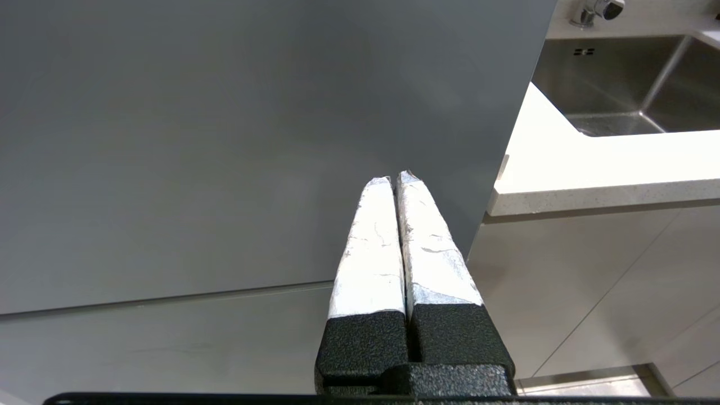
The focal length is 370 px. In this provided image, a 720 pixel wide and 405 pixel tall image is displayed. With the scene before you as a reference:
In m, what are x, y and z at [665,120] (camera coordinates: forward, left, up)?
(0.858, -0.727, 0.203)

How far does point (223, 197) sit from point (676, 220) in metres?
0.537

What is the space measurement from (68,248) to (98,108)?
0.140 metres

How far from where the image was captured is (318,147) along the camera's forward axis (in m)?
0.263

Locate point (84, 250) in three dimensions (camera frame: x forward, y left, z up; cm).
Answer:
(29.1, 22.2, -3.6)

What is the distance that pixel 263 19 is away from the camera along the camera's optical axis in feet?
0.652

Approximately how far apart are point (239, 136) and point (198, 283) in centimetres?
16.8

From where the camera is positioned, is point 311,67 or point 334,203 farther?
point 334,203

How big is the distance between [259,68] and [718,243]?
0.627 m

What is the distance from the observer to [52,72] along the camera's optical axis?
19.9 centimetres

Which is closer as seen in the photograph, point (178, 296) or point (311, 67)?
point (311, 67)

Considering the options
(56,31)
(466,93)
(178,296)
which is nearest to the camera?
(56,31)

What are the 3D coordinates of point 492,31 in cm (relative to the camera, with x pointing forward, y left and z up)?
(22.2, -8.1, 10.7)

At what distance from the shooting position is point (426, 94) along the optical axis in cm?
24.5

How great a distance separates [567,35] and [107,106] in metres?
0.868

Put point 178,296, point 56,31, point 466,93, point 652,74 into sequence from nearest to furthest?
1. point 56,31
2. point 466,93
3. point 178,296
4. point 652,74

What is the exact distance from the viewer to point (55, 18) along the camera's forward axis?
0.183 metres

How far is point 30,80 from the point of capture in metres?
0.200

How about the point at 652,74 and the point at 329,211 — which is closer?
the point at 329,211

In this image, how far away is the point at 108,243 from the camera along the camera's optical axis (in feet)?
0.952

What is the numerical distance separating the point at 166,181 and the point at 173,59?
91 millimetres

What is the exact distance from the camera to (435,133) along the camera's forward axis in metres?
0.269

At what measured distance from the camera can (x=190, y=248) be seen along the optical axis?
0.308m
